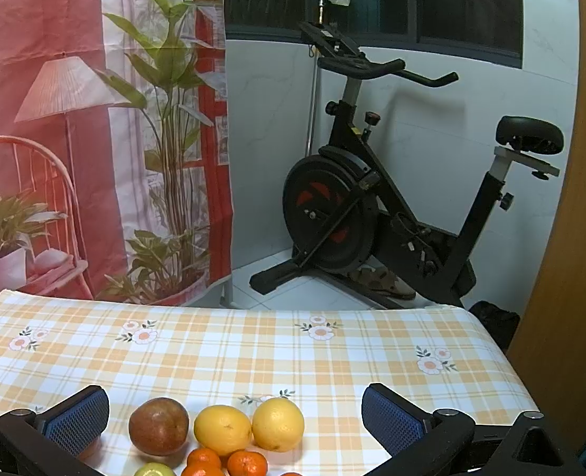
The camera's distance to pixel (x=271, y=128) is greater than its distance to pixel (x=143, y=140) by 74 cm.
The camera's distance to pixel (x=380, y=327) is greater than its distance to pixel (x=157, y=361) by 10 cm.
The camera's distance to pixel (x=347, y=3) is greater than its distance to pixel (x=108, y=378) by 109 cm.
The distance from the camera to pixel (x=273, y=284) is 161 cm.
